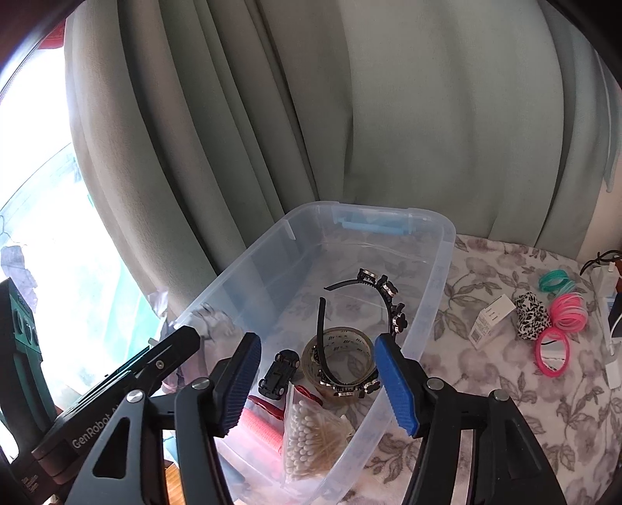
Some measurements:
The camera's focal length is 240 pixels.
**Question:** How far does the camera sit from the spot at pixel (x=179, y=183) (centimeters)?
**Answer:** 22.9cm

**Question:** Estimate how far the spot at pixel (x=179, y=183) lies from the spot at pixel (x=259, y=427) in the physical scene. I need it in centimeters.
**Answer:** 29.5cm

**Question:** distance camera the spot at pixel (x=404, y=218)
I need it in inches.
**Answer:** 9.4in

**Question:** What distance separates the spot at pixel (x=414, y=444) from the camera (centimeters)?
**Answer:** 19.2cm

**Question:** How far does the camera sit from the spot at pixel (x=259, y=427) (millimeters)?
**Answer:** 229mm

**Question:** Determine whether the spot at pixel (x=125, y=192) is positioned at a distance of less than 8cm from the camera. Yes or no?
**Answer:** no

